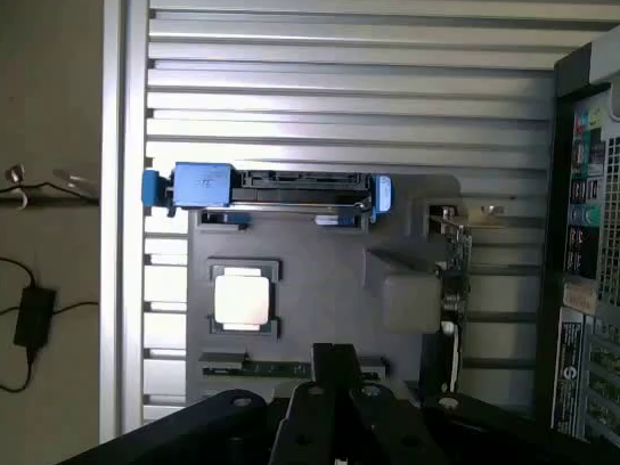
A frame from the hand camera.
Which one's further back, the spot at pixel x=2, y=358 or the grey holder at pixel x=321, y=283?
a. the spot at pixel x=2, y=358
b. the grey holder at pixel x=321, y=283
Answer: a.
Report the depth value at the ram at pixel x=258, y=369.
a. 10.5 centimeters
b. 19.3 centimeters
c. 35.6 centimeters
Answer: c.
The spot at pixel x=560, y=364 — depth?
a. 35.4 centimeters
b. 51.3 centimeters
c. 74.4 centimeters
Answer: a.
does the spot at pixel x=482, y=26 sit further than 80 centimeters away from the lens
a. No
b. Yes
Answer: a.
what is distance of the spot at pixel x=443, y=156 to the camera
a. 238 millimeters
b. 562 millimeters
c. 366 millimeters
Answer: c.
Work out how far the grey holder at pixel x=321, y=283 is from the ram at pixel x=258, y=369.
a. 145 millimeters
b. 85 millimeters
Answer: b.
